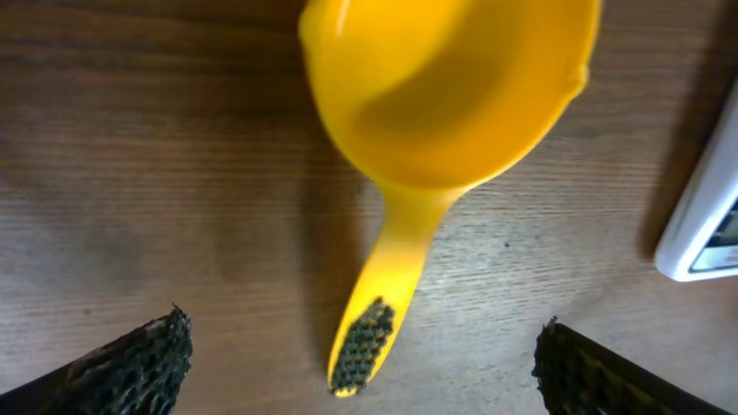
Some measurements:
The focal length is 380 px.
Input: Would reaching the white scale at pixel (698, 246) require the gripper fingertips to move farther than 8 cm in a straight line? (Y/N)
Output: Y
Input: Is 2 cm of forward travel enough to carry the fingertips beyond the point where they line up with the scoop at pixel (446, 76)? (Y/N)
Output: N
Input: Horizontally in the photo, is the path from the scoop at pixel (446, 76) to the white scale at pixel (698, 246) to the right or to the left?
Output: Right
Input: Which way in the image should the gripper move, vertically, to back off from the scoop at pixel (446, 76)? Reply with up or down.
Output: Down
